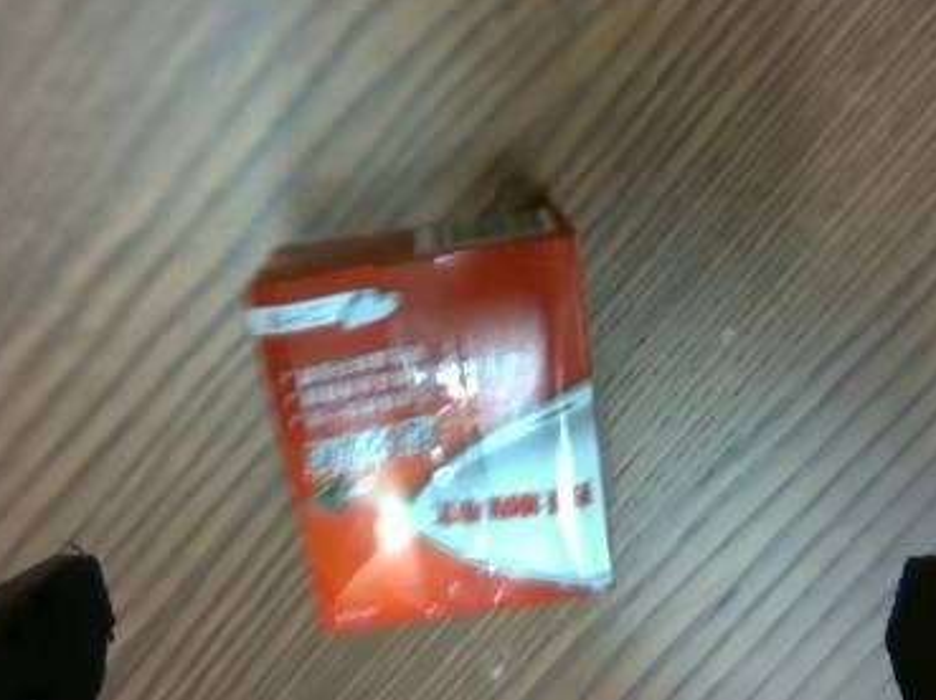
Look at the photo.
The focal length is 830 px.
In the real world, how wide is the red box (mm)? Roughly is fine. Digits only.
68

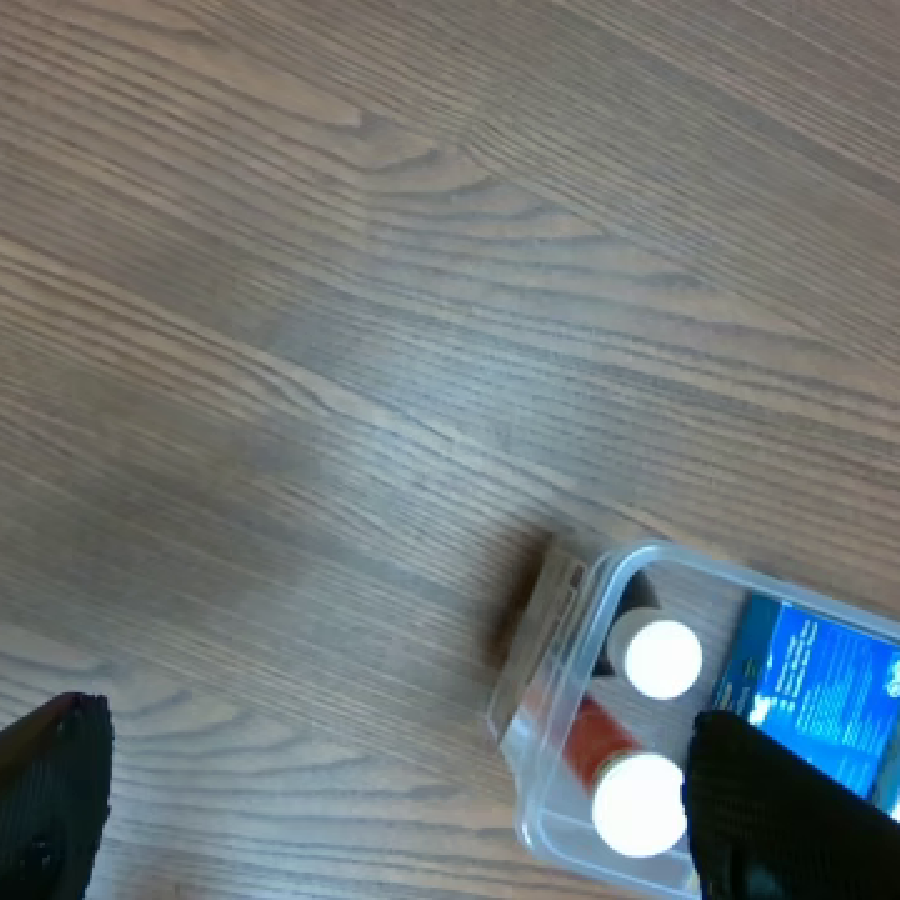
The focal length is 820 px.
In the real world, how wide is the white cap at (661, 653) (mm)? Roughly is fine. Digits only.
29

